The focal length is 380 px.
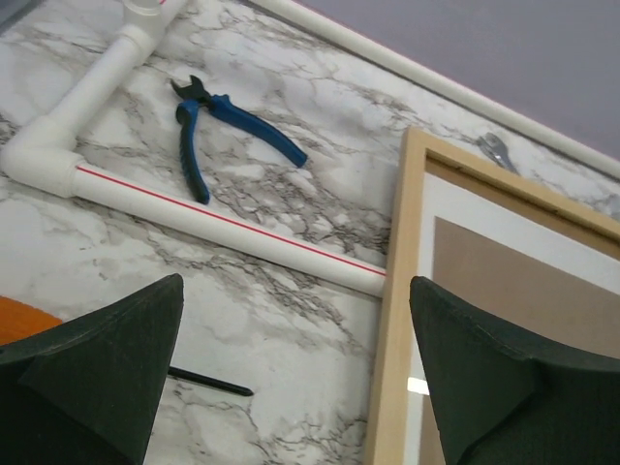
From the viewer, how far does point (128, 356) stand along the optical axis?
10.5 cm

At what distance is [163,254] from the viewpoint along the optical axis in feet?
0.944

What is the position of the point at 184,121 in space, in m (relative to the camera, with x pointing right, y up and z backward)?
(-0.116, 0.105, -0.342)

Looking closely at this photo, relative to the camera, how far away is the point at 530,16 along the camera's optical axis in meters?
0.505

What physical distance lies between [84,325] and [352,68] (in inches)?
20.38

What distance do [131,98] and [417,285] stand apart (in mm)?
334

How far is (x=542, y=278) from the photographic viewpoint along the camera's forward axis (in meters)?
0.384

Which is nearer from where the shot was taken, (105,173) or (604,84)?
(105,173)

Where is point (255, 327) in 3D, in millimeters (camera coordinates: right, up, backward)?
(-43, -68, -285)

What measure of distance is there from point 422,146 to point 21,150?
1.124ft

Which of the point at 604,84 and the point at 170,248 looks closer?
the point at 170,248

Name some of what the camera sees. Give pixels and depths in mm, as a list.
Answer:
- floor pipe (223, 228): 291 mm

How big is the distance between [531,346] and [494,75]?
1.978 ft

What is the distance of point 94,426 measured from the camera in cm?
8.9

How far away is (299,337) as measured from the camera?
29.4 cm

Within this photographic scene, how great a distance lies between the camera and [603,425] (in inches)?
2.18

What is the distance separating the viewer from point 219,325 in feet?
0.904

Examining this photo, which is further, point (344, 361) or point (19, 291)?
point (344, 361)
